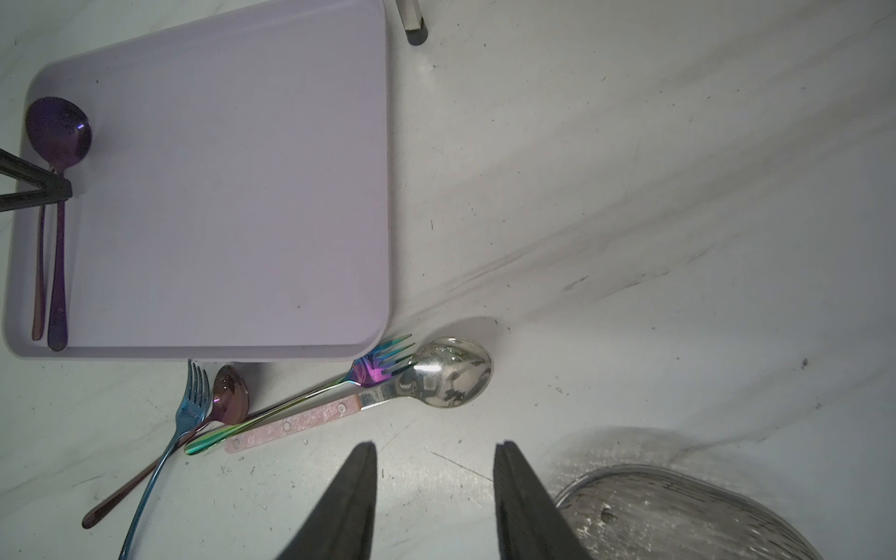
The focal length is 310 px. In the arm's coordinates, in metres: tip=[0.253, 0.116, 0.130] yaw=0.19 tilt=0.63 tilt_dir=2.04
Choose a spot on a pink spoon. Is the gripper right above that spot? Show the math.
Pink spoon: at (450, 370)
Spot straight below the gripper: (471, 396)
Error right in the picture ≈ -0.012 m
Error up in the picture ≈ 0.013 m
Picture right, in the arm's axes = (cos(yaw), sin(yaw)) = (cos(0.19), sin(0.19)) = (0.982, 0.189)
Picture up, in the arm's axes = (-sin(yaw), cos(yaw)) = (-0.189, 0.982)
Move = error right · picture right + error up · picture up = -0.012 · (0.982, 0.189) + 0.013 · (-0.189, 0.982) = (-0.014, 0.010) m
Target = tip + move = (0.253, 0.116) + (-0.014, 0.010) = (0.239, 0.126) m
Length of the move = √((-0.014)² + 0.010²) = 0.017 m
Lined up (within 0.02 m)? 0.017 < 0.02, so yes
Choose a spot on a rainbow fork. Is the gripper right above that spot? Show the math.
Rainbow fork: at (372, 370)
Spot straight below the gripper: (471, 396)
Error right in the picture ≈ -0.070 m
Error up in the picture ≈ 0.009 m
Picture right, in the arm's axes = (cos(yaw), sin(yaw)) = (cos(0.19), sin(0.19)) = (0.982, 0.189)
Picture up, in the arm's axes = (-sin(yaw), cos(yaw)) = (-0.189, 0.982)
Move = error right · picture right + error up · picture up = -0.070 · (0.982, 0.189) + 0.009 · (-0.189, 0.982) = (-0.070, -0.004) m
Target = tip + move = (0.253, 0.116) + (-0.070, -0.004) = (0.183, 0.112) m
Length of the move = √((-0.070)² + (-0.004)²) = 0.070 m
Lined up (within 0.02 m)? 0.070 ≥ 0.02, so no
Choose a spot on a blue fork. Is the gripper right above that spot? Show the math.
Blue fork: at (189, 412)
Spot straight below the gripper: (471, 396)
Error right in the picture ≈ -0.223 m
Error up in the picture ≈ -0.025 m
Picture right, in the arm's axes = (cos(yaw), sin(yaw)) = (cos(0.19), sin(0.19)) = (0.982, 0.189)
Picture up, in the arm's axes = (-sin(yaw), cos(yaw)) = (-0.189, 0.982)
Move = error right · picture right + error up · picture up = -0.223 · (0.982, 0.189) + (-0.025) · (-0.189, 0.982) = (-0.214, -0.067) m
Target = tip + move = (0.253, 0.116) + (-0.214, -0.067) = (0.039, 0.049) m
Length of the move = √((-0.214)² + (-0.067)²) = 0.224 m
Lined up (within 0.02 m)? 0.224 ≥ 0.02, so no
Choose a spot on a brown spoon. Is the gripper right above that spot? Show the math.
Brown spoon: at (230, 394)
Spot straight below the gripper: (471, 396)
Error right in the picture ≈ -0.179 m
Error up in the picture ≈ -0.009 m
Picture right, in the arm's axes = (cos(yaw), sin(yaw)) = (cos(0.19), sin(0.19)) = (0.982, 0.189)
Picture up, in the arm's axes = (-sin(yaw), cos(yaw)) = (-0.189, 0.982)
Move = error right · picture right + error up · picture up = -0.179 · (0.982, 0.189) + (-0.009) · (-0.189, 0.982) = (-0.174, -0.043) m
Target = tip + move = (0.253, 0.116) + (-0.174, -0.043) = (0.079, 0.073) m
Length of the move = √((-0.174)² + (-0.043)²) = 0.179 m
Lined up (within 0.02 m)? 0.179 ≥ 0.02, so no
